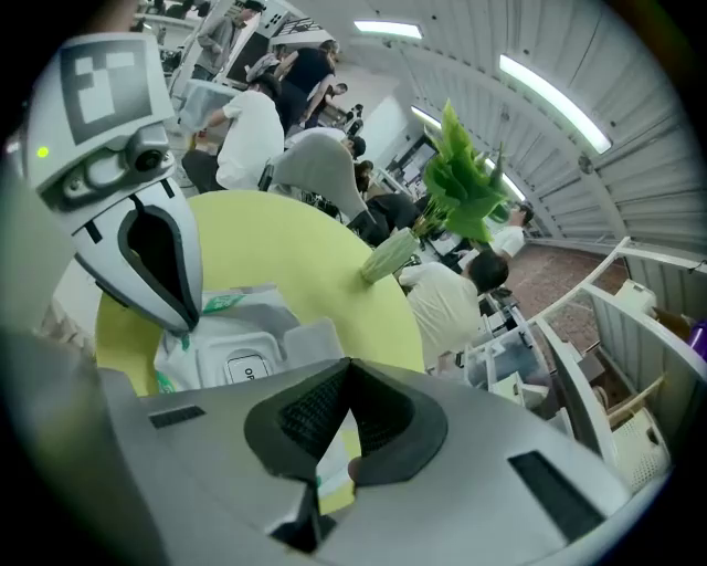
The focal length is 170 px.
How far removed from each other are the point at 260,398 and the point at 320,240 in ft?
1.015

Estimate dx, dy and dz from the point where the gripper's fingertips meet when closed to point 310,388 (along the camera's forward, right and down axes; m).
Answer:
(-0.041, -0.013, -0.003)

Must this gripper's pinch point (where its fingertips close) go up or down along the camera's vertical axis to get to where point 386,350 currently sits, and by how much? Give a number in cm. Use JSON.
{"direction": "down", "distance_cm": 7.1}

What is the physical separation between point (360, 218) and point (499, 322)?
1838 mm

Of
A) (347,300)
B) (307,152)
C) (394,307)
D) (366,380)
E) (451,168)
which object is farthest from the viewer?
(307,152)

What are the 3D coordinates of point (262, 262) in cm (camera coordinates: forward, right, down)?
(21.5, -13.1, -2.2)

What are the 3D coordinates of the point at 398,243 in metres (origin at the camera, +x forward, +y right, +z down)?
(0.282, 0.075, -0.061)

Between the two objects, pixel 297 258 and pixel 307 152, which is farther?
pixel 307 152

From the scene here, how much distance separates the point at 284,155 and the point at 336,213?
4.635ft

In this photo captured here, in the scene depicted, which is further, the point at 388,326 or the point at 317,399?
the point at 388,326

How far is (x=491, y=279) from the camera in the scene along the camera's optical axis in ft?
2.350

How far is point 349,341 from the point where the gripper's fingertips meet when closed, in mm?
133

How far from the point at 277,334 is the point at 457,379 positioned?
1220 millimetres

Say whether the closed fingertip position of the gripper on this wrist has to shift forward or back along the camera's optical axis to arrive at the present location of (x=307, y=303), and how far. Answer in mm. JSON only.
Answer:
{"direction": "forward", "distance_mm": 120}

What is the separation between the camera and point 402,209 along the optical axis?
1.849 m

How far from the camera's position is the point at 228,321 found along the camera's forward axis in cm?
12.2

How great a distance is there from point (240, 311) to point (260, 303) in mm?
19

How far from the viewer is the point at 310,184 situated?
0.763 meters

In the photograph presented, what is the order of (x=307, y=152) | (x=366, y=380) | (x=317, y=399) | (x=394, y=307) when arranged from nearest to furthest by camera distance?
1. (x=317, y=399)
2. (x=366, y=380)
3. (x=394, y=307)
4. (x=307, y=152)

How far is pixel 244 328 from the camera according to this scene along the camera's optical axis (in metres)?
0.127

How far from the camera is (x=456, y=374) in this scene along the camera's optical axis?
0.917 meters

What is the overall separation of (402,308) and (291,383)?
33.9 centimetres

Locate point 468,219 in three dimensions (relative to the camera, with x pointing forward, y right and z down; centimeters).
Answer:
(20.6, 16.4, -8.5)

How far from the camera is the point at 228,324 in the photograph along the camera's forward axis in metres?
0.120

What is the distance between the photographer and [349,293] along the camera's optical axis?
0.962ft

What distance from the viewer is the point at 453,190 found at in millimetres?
166
